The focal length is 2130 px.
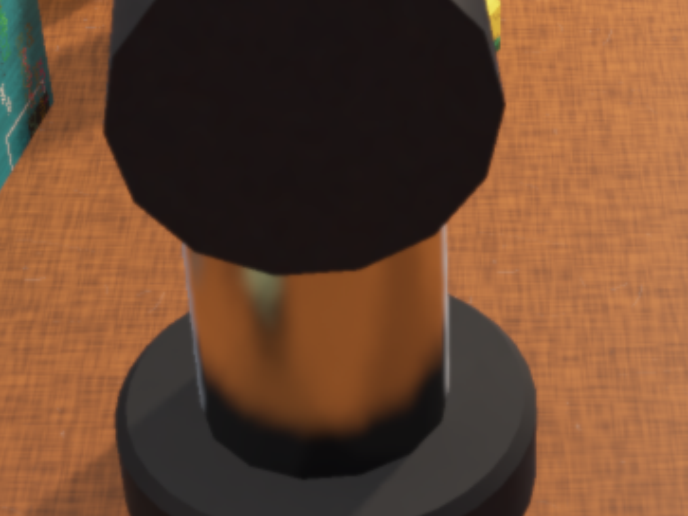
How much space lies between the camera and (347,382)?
0.608 m

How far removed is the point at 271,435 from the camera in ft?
2.047

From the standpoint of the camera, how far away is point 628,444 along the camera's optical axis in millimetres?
686

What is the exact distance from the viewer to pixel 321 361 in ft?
1.976

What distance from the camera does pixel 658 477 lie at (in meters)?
0.674

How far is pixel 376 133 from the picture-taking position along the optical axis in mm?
535

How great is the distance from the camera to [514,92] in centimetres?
85.1

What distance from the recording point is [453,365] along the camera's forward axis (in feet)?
2.191

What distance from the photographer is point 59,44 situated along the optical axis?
35.17 inches

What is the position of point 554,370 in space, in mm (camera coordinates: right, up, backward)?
(71, -38, -717)
